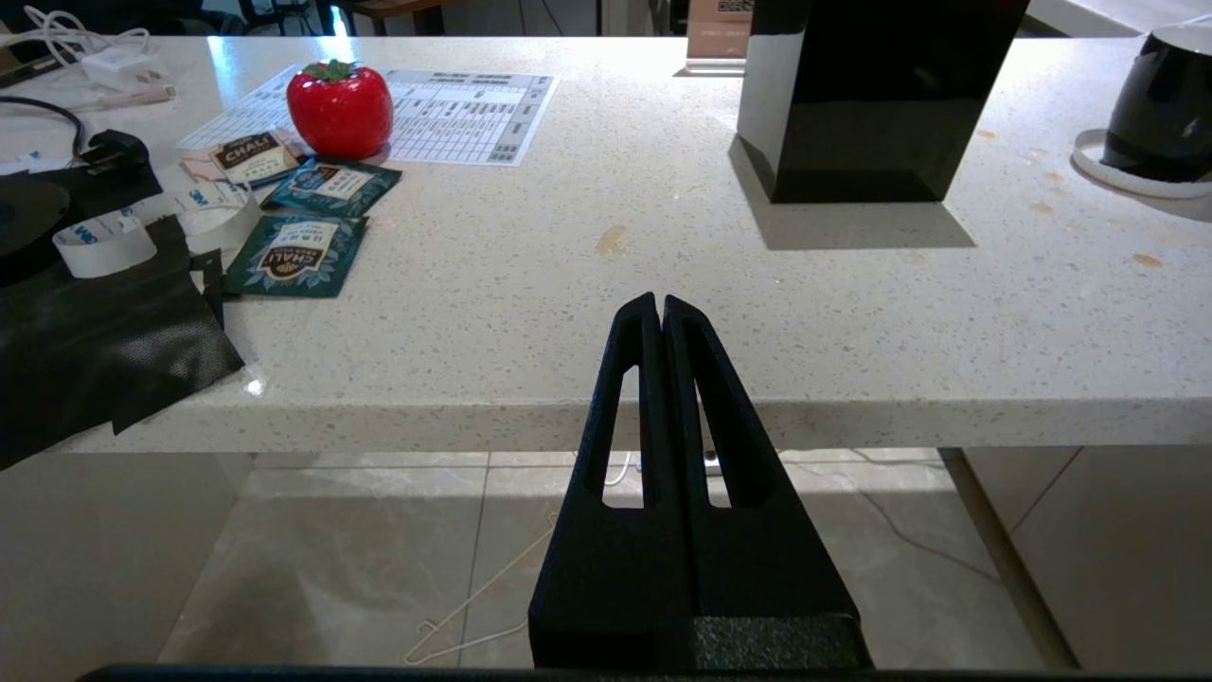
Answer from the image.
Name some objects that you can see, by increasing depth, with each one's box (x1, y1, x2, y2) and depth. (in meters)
black fabric: [0, 217, 243, 469]; 0.330 m
white tape roll: [52, 212, 156, 278]; 0.380 m
green tea bag packet: [224, 215, 367, 297]; 0.396 m
black box: [738, 0, 1029, 203]; 0.408 m
white tape roll: [173, 183, 260, 256]; 0.431 m
black mug: [1103, 24, 1212, 182]; 0.458 m
green tea bag packet: [262, 157, 402, 218]; 0.461 m
red tomato: [286, 60, 393, 159]; 0.477 m
white tape roll: [1071, 129, 1212, 200]; 0.525 m
white charger: [80, 46, 168, 92]; 0.622 m

